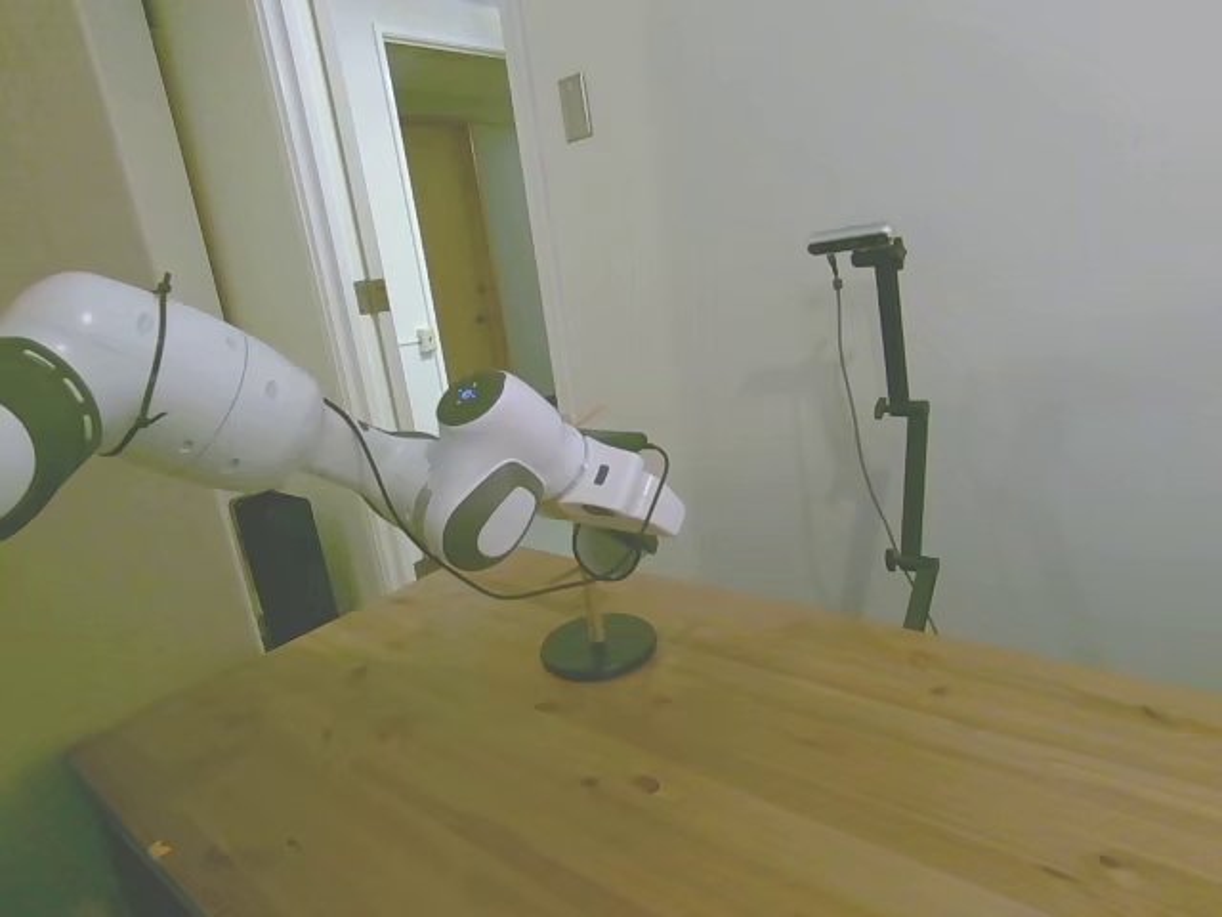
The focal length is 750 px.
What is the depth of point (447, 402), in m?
0.669
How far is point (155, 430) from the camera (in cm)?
45.9
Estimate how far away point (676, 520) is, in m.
0.776
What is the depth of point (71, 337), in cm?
42.1
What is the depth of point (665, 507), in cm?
76.0
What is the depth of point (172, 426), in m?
0.462
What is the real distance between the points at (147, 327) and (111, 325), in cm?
1.9
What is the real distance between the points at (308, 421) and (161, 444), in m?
0.091
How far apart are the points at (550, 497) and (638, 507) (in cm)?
8.7
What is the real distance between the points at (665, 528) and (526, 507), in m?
0.158
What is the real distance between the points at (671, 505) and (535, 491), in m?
0.154
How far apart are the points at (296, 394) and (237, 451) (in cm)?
5.5
